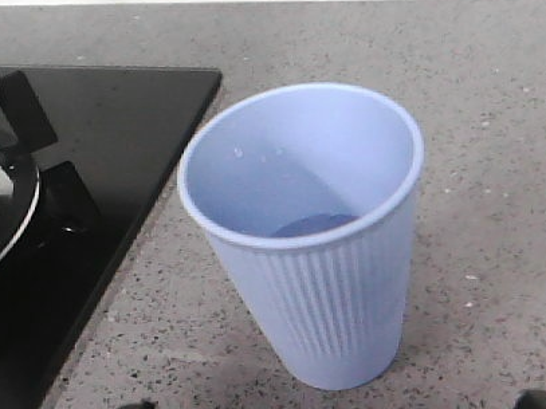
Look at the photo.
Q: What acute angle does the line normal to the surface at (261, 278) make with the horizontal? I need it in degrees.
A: 6
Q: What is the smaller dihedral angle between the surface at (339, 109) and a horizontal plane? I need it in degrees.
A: 70
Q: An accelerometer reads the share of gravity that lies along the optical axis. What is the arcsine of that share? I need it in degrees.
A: 42
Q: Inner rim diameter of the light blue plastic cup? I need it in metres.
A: 0.07
